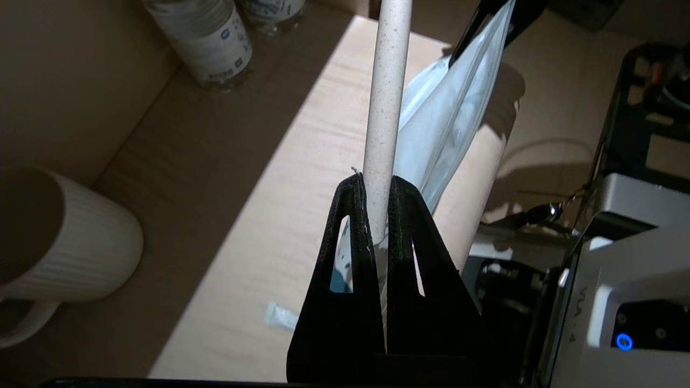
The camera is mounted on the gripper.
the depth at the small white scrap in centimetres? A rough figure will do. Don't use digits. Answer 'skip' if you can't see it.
Twenty-nine centimetres.
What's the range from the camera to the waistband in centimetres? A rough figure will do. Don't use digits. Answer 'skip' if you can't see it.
skip
